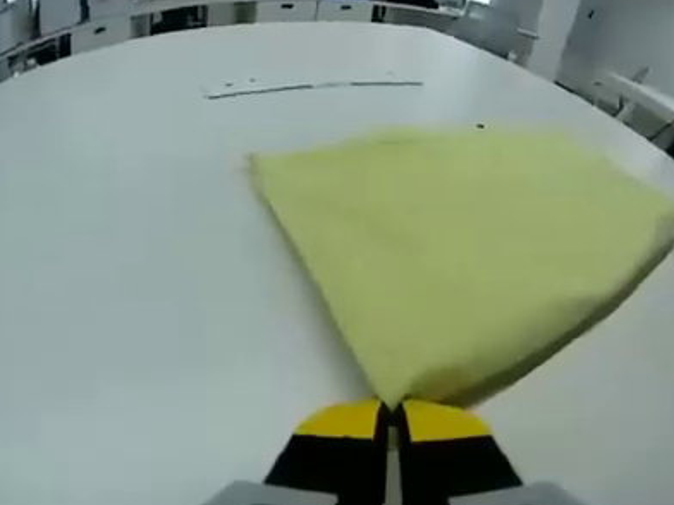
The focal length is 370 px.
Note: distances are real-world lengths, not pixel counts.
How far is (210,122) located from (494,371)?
12.47 inches

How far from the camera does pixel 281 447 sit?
0.124 metres

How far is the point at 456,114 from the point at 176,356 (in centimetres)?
38.5

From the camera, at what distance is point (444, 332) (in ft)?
0.471

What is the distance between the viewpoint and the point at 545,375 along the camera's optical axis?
0.475 ft

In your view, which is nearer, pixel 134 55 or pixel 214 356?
pixel 214 356

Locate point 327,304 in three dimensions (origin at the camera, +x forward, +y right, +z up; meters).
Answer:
(0.172, -0.005, -0.025)

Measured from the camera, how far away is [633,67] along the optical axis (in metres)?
2.910

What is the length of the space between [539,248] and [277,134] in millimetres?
231

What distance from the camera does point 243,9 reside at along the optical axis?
2039mm

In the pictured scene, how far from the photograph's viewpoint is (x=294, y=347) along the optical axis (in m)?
0.158

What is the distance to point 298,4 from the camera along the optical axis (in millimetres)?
1888

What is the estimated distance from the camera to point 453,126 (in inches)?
14.16

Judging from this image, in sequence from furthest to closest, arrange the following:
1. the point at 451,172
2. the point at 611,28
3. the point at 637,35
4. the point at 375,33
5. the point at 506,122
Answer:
1. the point at 611,28
2. the point at 637,35
3. the point at 375,33
4. the point at 506,122
5. the point at 451,172

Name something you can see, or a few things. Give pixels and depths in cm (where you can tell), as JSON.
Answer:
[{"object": "smooth white desk", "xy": [62, 273]}, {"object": "soft yellow garment", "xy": [466, 248], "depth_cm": 18.9}]

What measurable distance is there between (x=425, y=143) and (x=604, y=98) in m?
2.986

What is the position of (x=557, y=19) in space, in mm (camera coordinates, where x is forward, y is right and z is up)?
(3003, 2476, 2769)

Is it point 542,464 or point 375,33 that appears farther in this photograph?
point 375,33
